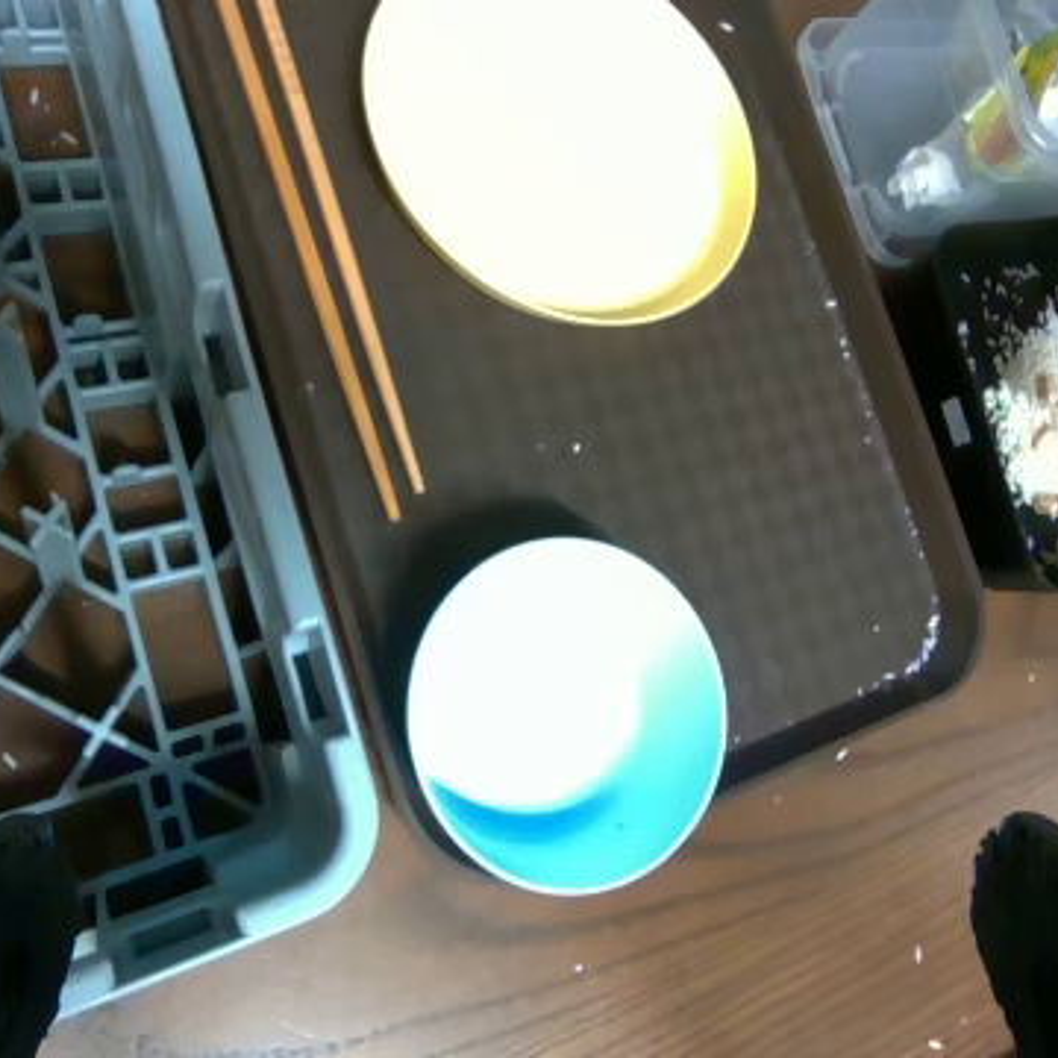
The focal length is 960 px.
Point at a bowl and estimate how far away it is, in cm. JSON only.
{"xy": [568, 700], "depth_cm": 36.9}
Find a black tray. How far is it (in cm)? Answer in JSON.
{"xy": [1018, 265], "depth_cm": 52.8}
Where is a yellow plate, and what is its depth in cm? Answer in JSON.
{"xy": [559, 133], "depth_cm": 42.4}
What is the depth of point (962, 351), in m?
0.465
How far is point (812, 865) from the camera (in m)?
0.406
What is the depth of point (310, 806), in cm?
26.5
